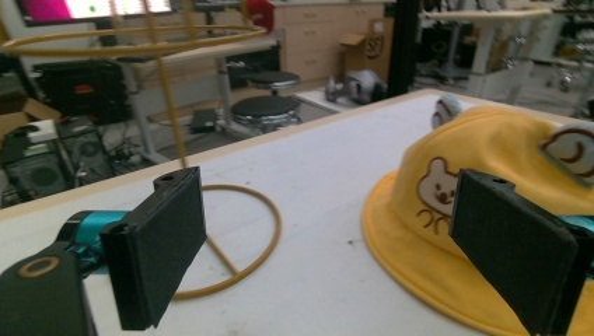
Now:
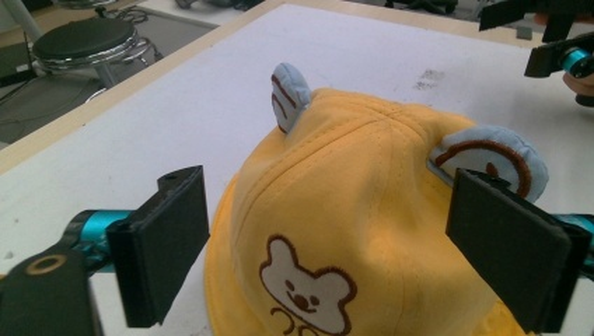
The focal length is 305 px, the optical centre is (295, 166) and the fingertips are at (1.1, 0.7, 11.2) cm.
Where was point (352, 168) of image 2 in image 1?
[486, 128]
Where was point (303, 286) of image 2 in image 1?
[447, 184]
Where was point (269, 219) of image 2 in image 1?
[433, 149]
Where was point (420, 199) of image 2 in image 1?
[528, 163]
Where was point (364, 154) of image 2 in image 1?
[494, 123]
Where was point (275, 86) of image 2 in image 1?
[439, 106]
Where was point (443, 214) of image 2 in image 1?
[545, 175]
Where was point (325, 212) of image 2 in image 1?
[469, 143]
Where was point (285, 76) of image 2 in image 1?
[447, 99]
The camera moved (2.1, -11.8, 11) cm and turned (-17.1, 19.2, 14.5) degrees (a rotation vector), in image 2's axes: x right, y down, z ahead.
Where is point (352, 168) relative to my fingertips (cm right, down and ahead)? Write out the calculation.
Match in image 1: (486, 128)
Lens distortion: small
Without the rotation = (486, 128) rotated by (17.1, -19.2, -14.5) degrees = (351, 7)
Parallax in y = 7 - 168 = -161 px
Pixels from centre = 7 - 166 = -159 px
Depth = (focal length * move down - pixels from centre * move ahead) / parallax = (305 * (-11.8) - (-159) * 11) / (-161) = (-3599 - (-1749)) / (-161) = -1850 / (-161) = 11.5 cm
Right of the camera = (x - centre x) * depth / focal length = (352 - 295) * 11.5 / 305 = 2.1 cm
Down from the camera = (y - centre y) * depth / focal length = (168 - 166) * 11.5 / 305 = 0.1 cm
Offset = (right, down, depth) - fingertips = (2.1, 0.1, 11.5) - (1.1, 0.7, 11.2) = (1.0, -0.6, 0.3) cm
Would closing now pinch that exact spot? yes
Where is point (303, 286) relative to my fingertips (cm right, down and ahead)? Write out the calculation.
Match in image 1: (447, 184)
Lens distortion: small
Without the rotation = (447, 184) rotated by (17.1, -19.2, -14.5) degrees = (326, 70)
Parallax in y = 70 - 286 = -216 px
Pixels from centre = 70 - 166 = -96 px
Depth = (focal length * move down - pixels from centre * move ahead) / parallax = (305 * (-11.8) - (-96) * 11) / (-216) = (-3599 - (-1056)) / (-216) = -2543 / (-216) = 11.8 cm
Right of the camera = (x - centre x) * depth / focal length = (303 - 295) * 11.8 / 305 = 0.3 cm
Down from the camera = (y - centre y) * depth / focal length = (286 - 166) * 11.8 / 305 = 4.6 cm
Offset = (right, down, depth) - fingertips = (0.3, 4.6, 11.8) - (1.1, 0.7, 11.2) = (-0.8, 3.9, 0.6) cm
Would closing now pinch that exact spot? no
